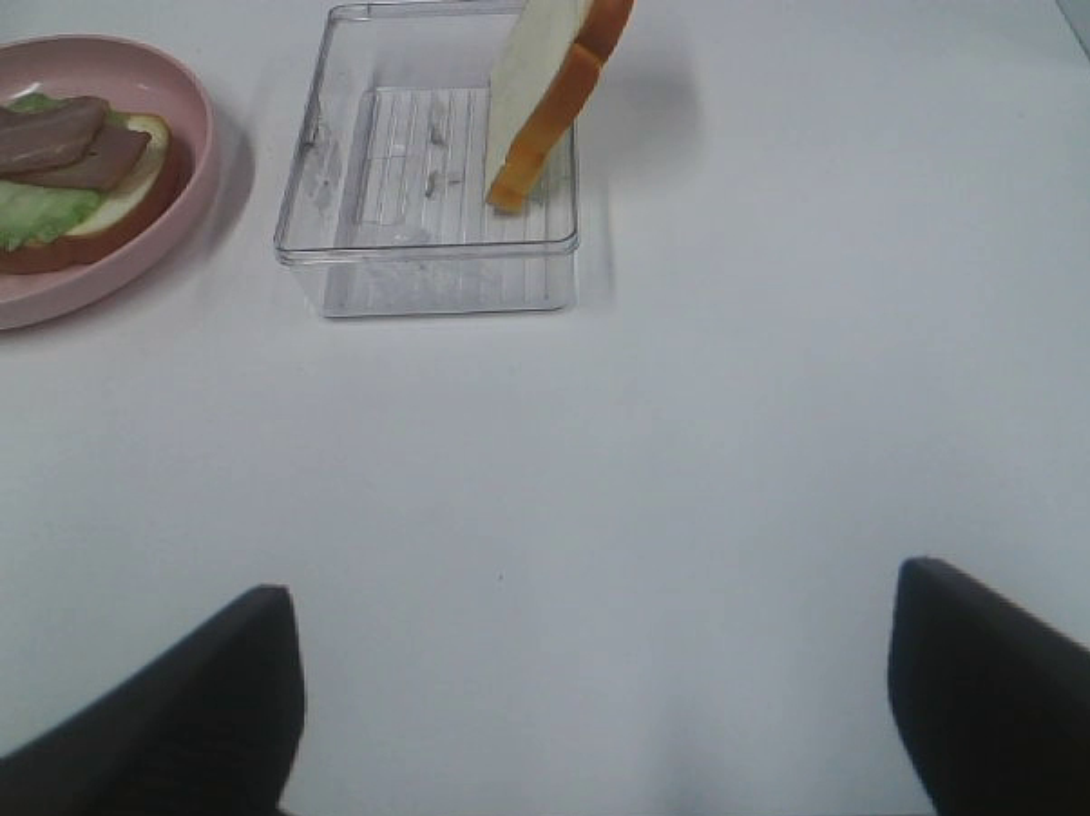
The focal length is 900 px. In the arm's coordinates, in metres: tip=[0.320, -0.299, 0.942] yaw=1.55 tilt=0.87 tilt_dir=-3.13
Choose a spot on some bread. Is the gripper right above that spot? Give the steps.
Bread: pixel (138, 199)
Where the gripper would land: (584, 800)
Gap right in the image ≈ -0.216 m
Gap up in the image ≈ 0.273 m
Image right, in the arm's axes = (cos(yaw), sin(yaw)) = (cos(1.55), sin(1.55)) = (0.021, 1.000)
Image up, in the arm's axes = (-sin(yaw), cos(yaw)) = (-1.000, 0.021)
Move = gap right × image right + gap up × image up = -0.216 × (0.021, 1.000) + 0.273 × (-1.000, 0.021) = (-0.278, -0.210) m
Goal = tip + move = (0.320, -0.299) + (-0.278, -0.210) = (0.042, -0.509) m
Length of the move = √((-0.278)² + (-0.210)²) = 0.348 m
Lined up (within 0.02 m)? 0.348 ≥ 0.02, so no
